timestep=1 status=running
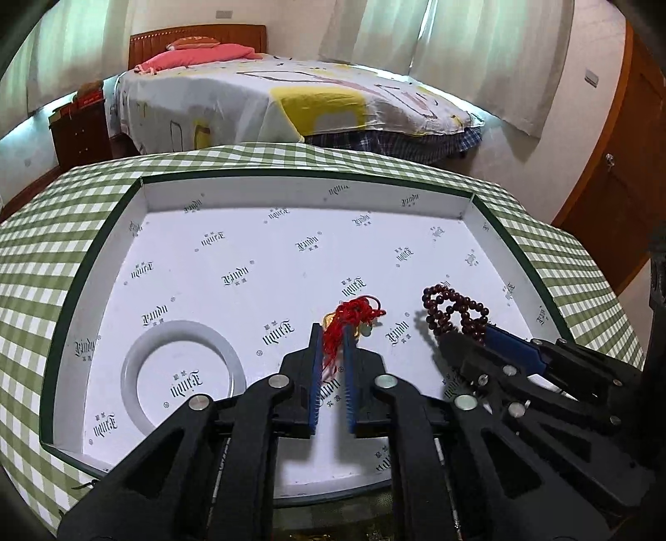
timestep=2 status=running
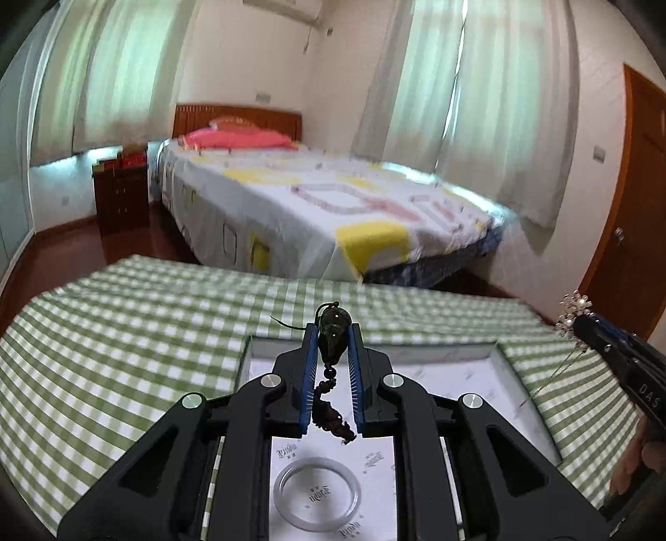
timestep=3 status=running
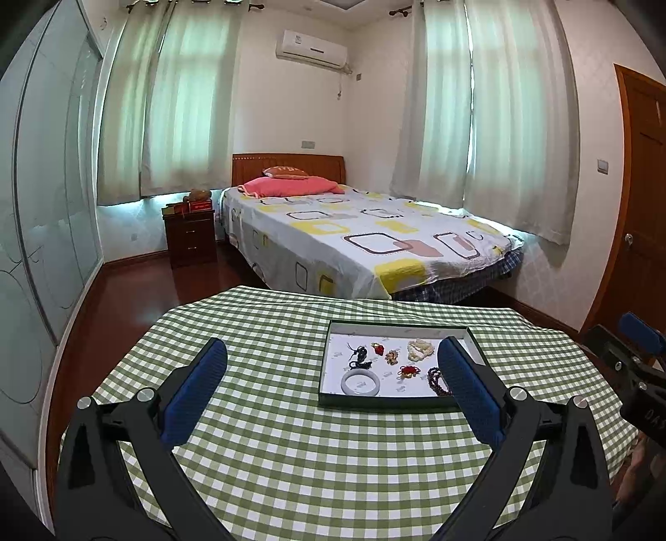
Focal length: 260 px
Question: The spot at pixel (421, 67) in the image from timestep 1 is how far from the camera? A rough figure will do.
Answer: About 1186 millimetres from the camera.

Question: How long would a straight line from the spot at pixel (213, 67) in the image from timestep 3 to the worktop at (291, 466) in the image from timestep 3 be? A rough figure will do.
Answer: Somewhere around 2834 millimetres.

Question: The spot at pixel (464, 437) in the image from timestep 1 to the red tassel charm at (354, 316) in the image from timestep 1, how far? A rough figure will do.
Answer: 96 millimetres

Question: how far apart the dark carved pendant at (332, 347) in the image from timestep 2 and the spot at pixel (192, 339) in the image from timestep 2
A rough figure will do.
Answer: approx 231 millimetres

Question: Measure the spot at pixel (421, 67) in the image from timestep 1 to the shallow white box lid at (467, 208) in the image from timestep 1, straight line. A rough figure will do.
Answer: Close to 1581 millimetres.

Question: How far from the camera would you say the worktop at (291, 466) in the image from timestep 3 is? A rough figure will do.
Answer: 274 millimetres or so.

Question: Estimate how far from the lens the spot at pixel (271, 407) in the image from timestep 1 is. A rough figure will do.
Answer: I'd estimate 68 millimetres.

